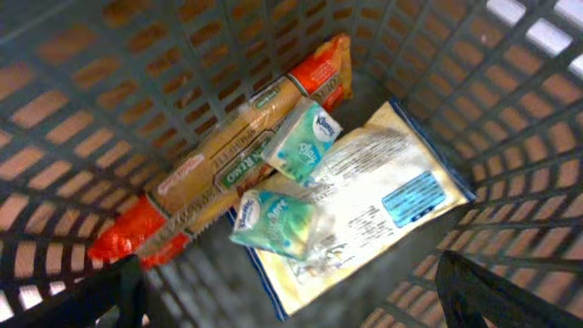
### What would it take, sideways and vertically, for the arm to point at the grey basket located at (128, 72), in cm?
That's 10.5 centimetres to the left and 4.2 centimetres up.

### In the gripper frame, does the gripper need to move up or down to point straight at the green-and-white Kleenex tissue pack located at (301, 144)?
To aim directly at the green-and-white Kleenex tissue pack located at (301, 144), the end effector must shift, in its own frame, down.

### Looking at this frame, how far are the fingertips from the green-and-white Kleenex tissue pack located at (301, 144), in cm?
roughly 20.0 centimetres

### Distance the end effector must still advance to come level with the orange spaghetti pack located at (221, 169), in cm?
18.6 centimetres more.

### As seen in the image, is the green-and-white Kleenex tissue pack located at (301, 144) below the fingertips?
No.

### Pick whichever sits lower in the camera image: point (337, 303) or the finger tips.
In the camera image, point (337, 303) appears lower than the finger tips.

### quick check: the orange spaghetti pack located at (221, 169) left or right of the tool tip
Hmm, left.

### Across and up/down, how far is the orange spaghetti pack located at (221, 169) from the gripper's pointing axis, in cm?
In gripper coordinates, pointing the fingers straight at the orange spaghetti pack located at (221, 169) calls for a shift of 6.9 centimetres to the left and 5.9 centimetres down.

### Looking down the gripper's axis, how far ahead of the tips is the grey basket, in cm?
Roughly 12.5 centimetres.

